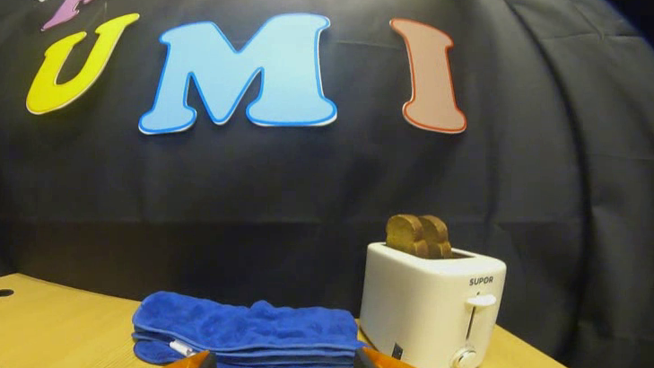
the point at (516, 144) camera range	53.4 centimetres
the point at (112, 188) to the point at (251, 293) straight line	34.3 centimetres
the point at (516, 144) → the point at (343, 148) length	39.9 centimetres
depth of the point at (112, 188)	42.2 centimetres
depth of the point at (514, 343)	31.5 centimetres
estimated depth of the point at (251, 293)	44.8 centimetres
